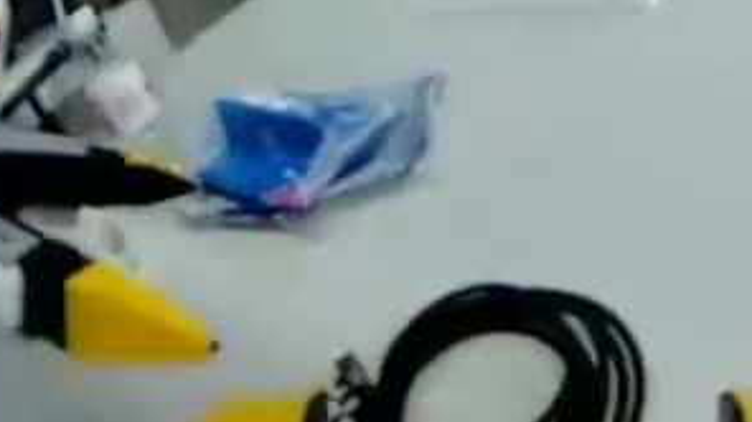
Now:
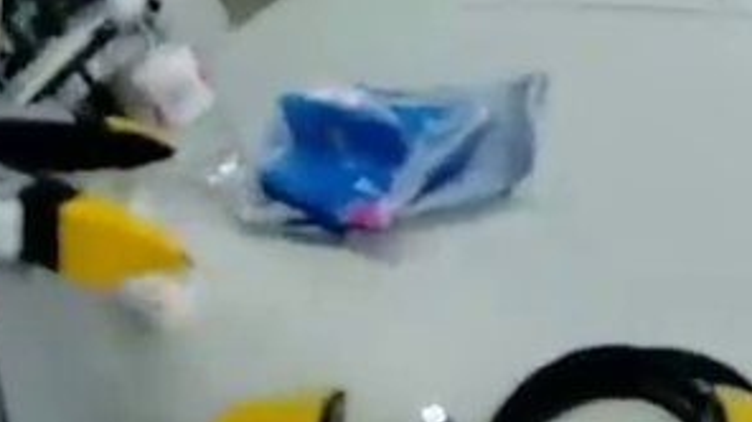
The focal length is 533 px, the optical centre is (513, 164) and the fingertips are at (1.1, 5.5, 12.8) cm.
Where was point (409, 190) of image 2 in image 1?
[324, 175]
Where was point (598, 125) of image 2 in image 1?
[492, 114]
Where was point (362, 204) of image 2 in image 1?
[285, 189]
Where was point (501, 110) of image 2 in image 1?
[407, 106]
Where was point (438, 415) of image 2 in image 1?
[343, 350]
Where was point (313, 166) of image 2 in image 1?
[245, 162]
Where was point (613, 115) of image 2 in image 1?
[506, 104]
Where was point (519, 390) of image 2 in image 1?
[410, 326]
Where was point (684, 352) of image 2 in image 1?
[554, 289]
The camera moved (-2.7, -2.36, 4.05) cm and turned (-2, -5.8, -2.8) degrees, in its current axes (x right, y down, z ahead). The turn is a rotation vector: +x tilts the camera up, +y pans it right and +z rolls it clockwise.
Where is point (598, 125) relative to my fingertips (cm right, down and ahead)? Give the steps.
Same point in image 1: (492, 114)
Lens distortion: small
With the camera's turn undone = (492, 114) rotated by (2, 5.8, 2.8) degrees = (549, 95)
Shift in x = 549 − 598 = -49 px
Pixels from centre = 549 − 513 = 36 px
Depth = (focal length × move right − pixels from centre × move ahead) / shift = (533 × (-2.7) − 36 × 4.05) / (-49) = (-1439.1 − 145.8) / (-49) = -1584.9 / (-49) = 32.3 cm
Right of the camera = (x − centre x) × depth / focal length = (598 − 513) × 32.3 / 533 = 5.2 cm
Down from the camera = (y − centre y) × depth / focal length = (125 − 164) × 32.3 / 533 = -2.4 cm
From the fingertips = (right, down, depth) − fingertips = (5.2, -2.4, 32.3) − (1.1, 5.5, 12.8) = (4.1, -7.9, 19.5) cm
Between the fingers? no
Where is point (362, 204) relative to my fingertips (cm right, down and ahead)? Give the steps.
Same point in image 1: (285, 189)
Lens distortion: significant, but it mostly cancels in the depth
With the camera's turn undone = (285, 189) rotated by (2, 5.8, 2.8) degrees = (346, 160)
Shift in y = 160 − 204 = -44 px
Pixels from centre = 160 − 164 = -4 px
Depth = (focal length × move down − pixels from centre × move ahead) / shift = (533 × (-2.36) − (-4) × 4.05) / (-44) = (-1257.88 − (-16.2)) / (-44) = -1241.68 / (-44) = 28.2 cm
Right of the camera ≈ -8.3 cm
Down from the camera ≈ 2.2 cm
From the fingertips = (right, down, depth) − fingertips = (-8.3, 2.2, 28.2) − (1.1, 5.5, 12.8) = (-9.4, -3.3, 15.4) cm
Between the fingers? no
